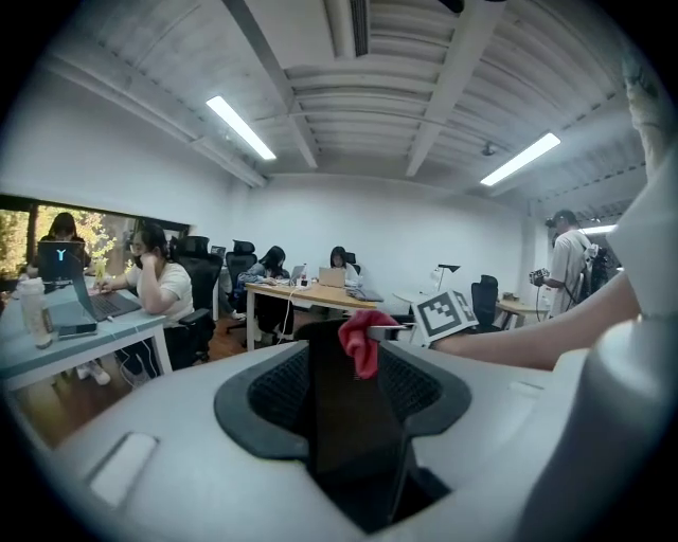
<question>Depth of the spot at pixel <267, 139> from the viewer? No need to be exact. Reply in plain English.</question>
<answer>The spot at pixel <267, 139> appears at a camera distance of 211 centimeters.</answer>
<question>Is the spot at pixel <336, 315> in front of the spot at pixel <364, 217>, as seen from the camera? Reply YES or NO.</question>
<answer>YES.</answer>
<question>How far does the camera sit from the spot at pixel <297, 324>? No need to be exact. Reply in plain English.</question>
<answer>The spot at pixel <297, 324> has a depth from the camera of 232 centimeters.</answer>
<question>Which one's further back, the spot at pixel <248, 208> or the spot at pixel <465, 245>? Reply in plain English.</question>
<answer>For the spot at pixel <248, 208> versus the spot at pixel <465, 245>, the deeper object is the spot at pixel <248, 208>.</answer>
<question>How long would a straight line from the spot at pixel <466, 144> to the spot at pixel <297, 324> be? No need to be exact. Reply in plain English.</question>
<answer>The distance from the spot at pixel <466, 144> to the spot at pixel <297, 324> is 364 centimeters.</answer>
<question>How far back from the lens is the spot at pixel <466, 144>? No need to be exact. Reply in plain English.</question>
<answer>Seen from the camera, the spot at pixel <466, 144> lies at a depth of 156 centimeters.</answer>
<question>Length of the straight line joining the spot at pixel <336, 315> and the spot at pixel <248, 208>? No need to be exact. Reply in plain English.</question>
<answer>The Euclidean distance from the spot at pixel <336, 315> to the spot at pixel <248, 208> measures 269 centimeters.</answer>
